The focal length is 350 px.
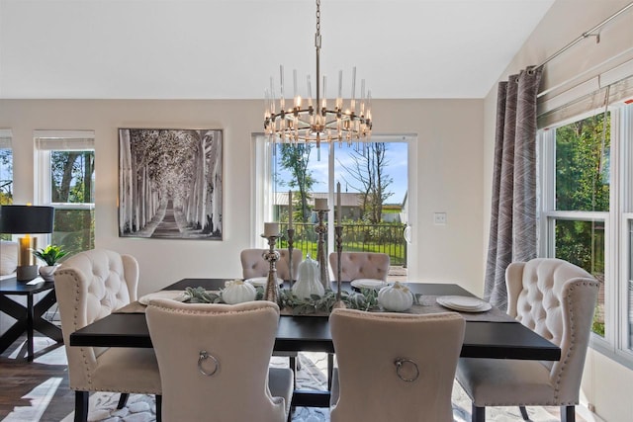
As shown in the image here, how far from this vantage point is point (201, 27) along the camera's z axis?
2.57 metres

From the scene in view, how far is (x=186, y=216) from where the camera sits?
3.41 metres

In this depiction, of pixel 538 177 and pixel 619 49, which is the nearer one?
pixel 619 49

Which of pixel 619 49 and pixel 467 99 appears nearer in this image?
pixel 619 49

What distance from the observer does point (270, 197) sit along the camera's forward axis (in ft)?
11.5

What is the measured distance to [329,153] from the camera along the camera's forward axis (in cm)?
342

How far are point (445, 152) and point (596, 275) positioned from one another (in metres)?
1.60

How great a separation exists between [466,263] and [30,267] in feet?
12.6

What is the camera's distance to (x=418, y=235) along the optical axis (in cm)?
332

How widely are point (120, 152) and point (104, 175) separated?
11.2 inches

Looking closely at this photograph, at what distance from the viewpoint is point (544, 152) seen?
2.53m

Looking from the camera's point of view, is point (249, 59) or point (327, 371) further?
point (249, 59)

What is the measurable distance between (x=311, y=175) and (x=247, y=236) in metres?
0.86

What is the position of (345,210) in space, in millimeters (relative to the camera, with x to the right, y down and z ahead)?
(289, -10, 3459)

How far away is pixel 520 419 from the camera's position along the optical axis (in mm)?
1978

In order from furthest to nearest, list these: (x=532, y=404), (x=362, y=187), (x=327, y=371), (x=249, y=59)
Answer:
(x=362, y=187) > (x=249, y=59) > (x=327, y=371) > (x=532, y=404)

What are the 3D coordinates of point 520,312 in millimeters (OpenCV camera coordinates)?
(1095, 546, 1875)

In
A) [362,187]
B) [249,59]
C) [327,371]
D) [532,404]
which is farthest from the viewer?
[362,187]

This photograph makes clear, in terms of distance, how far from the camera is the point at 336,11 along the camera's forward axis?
93.4 inches

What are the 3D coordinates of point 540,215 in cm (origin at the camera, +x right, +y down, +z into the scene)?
(163, 4, 254)

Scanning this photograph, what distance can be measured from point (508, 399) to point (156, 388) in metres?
1.57

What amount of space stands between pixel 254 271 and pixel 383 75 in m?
1.95

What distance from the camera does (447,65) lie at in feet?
9.42
